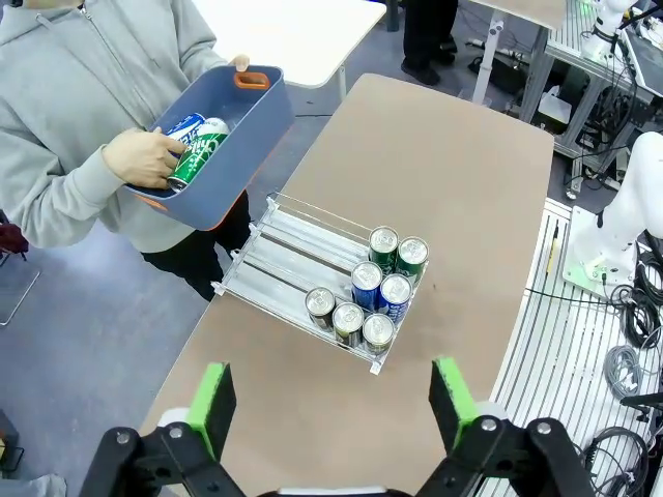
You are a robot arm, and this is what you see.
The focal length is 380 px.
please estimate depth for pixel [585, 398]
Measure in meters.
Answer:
0.715 m
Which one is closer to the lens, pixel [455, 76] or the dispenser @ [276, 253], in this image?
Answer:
The dispenser @ [276, 253]
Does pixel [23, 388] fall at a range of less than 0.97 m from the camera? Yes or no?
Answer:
No
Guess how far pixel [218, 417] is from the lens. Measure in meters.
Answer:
0.116 m
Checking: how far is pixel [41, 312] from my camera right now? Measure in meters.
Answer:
1.756 m
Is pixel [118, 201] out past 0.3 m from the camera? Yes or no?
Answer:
Yes
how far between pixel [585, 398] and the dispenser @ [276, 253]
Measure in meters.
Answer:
0.828 m
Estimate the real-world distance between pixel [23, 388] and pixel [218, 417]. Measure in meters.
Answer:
2.393 m
